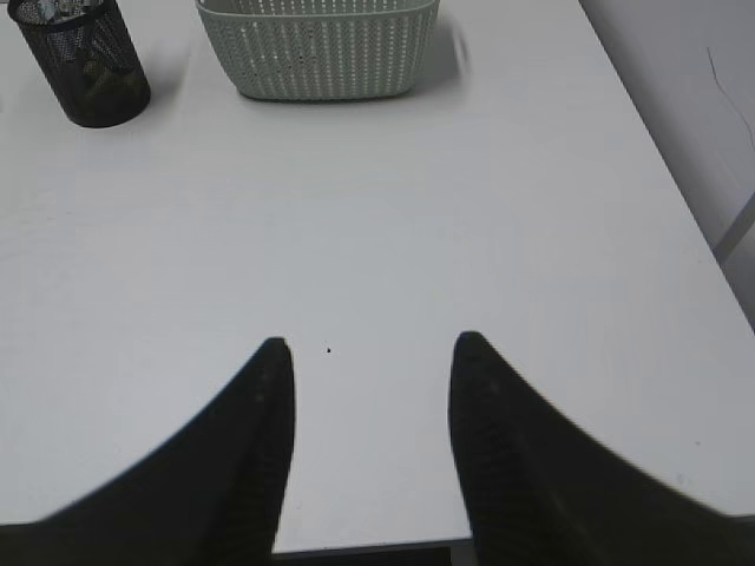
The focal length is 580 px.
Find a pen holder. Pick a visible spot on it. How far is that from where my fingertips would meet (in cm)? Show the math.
Where the fingertips would meet: at (374, 382), depth ≈ 12.1 cm
Pen holder: at (89, 65), depth ≈ 47.1 cm
Forward = object depth - fingertip depth = 47.1 - 12.1 = 35.0 cm
Right of the fingertips ≈ -23.3 cm
Down from the fingertips ≈ -18.4 cm
Distance = √(forward² + right² + down²) = √(35.0² + (-23.3)² + (-18.4)²) = 45.9 cm
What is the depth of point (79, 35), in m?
0.450
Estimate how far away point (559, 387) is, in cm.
35.6
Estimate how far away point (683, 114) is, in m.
0.486
